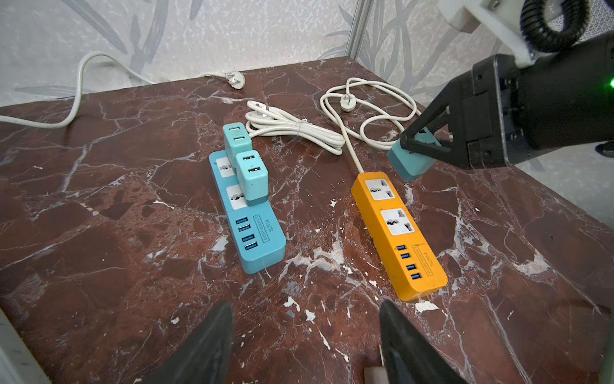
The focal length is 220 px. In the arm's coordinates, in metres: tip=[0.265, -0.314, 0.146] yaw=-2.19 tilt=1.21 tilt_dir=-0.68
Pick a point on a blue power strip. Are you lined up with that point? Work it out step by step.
Blue power strip: at (259, 236)
Where the gripper would land if lowered straight down: (280, 357)
Offset right in the picture: about -0.033 m
Offset up in the picture: about 0.094 m
Picture right, in the arm's axes = (cos(yaw), sin(yaw)) = (cos(-2.19), sin(-2.19)) = (-0.580, -0.814)
Picture up, in the arm's axes = (-sin(yaw), cos(yaw)) = (0.814, -0.580)
Move = offset right * picture right + offset up * picture up = -0.033 * (-0.580, -0.814) + 0.094 * (0.814, -0.580) = (0.096, -0.028) m
New position = tip + move = (0.265, -0.314) + (0.096, -0.028) = (0.361, -0.342) m
Distance to move = sqrt(0.096^2 + (-0.028)^2) = 0.100 m
Lined up (within 0.02 m)? 0.100 >= 0.02, so no
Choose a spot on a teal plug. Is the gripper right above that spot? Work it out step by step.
Teal plug: at (237, 140)
Where the gripper would land if lowered straight down: (280, 357)
Offset right in the picture: about -0.070 m
Offset up in the picture: about 0.181 m
Picture right, in the arm's axes = (cos(yaw), sin(yaw)) = (cos(-2.19), sin(-2.19)) = (-0.580, -0.814)
Picture up, in the arm's axes = (-sin(yaw), cos(yaw)) = (0.814, -0.580)
Move = offset right * picture right + offset up * picture up = -0.070 * (-0.580, -0.814) + 0.181 * (0.814, -0.580) = (0.188, -0.048) m
New position = tip + move = (0.265, -0.314) + (0.188, -0.048) = (0.453, -0.362) m
Distance to move = sqrt(0.188^2 + (-0.048)^2) = 0.194 m
Lined up (within 0.02 m)? 0.194 >= 0.02, so no
